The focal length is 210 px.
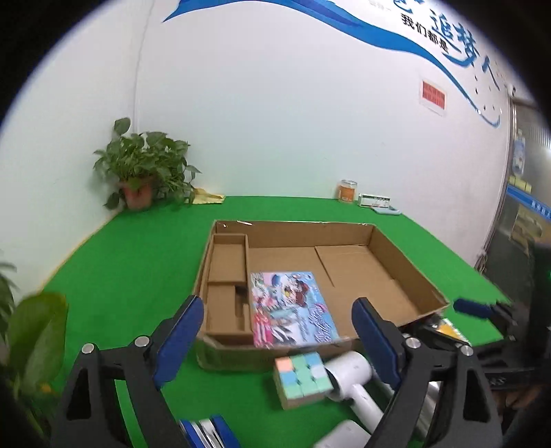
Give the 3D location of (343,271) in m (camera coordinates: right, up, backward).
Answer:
(0.157, -0.078, -0.473)

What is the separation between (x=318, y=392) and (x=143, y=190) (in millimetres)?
886

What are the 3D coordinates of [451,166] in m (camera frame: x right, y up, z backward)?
(1.193, 0.481, -1.012)

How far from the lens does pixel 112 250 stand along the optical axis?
495 mm

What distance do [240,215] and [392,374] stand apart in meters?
0.74

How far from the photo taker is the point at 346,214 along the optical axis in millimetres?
848

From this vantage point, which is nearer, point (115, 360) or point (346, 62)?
point (115, 360)

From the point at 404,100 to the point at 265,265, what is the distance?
1.11m

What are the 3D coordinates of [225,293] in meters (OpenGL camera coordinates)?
(-0.083, -0.093, -0.337)

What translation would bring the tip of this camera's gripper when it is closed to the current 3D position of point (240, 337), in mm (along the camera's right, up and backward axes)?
(-45, -91, -115)

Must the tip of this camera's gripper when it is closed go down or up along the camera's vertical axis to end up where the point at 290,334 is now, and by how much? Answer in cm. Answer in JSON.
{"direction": "down", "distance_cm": 10.4}

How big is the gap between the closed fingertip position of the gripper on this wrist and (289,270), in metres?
0.34

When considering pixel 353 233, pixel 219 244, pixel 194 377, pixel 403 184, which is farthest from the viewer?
pixel 403 184

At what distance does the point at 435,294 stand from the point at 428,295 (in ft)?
0.07

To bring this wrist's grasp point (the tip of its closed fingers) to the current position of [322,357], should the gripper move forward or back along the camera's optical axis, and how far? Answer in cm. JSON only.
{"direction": "forward", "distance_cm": 11.3}

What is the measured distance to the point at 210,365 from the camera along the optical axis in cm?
24.3

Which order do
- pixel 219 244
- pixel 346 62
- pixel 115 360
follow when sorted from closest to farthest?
pixel 115 360
pixel 219 244
pixel 346 62

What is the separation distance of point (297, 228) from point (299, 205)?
39.8cm

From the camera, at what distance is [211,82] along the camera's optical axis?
2.317 ft

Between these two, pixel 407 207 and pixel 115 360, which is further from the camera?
pixel 407 207

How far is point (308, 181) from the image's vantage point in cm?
98.3

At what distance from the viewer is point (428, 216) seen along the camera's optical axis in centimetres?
117.1

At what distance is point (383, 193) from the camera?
105.4cm

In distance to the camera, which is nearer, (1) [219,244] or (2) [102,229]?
(1) [219,244]

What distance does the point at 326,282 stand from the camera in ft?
1.44

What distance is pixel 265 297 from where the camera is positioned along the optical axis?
1.110 feet

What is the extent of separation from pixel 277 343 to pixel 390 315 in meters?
0.24
